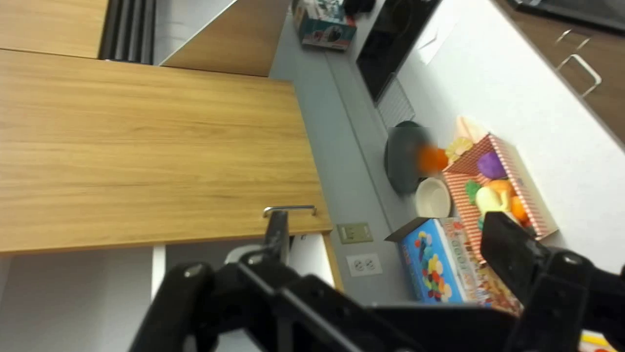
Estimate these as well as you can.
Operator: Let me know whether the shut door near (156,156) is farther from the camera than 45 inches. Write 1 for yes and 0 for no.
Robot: 0
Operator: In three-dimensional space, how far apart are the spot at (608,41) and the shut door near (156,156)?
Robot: About 50.4 inches
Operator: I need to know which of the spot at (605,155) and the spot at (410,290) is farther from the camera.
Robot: The spot at (410,290)
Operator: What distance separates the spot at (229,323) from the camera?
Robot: About 4.5 inches
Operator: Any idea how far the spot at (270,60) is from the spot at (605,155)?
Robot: About 30.5 inches
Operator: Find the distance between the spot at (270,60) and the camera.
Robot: About 36.3 inches
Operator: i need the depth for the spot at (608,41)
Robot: About 41.7 inches
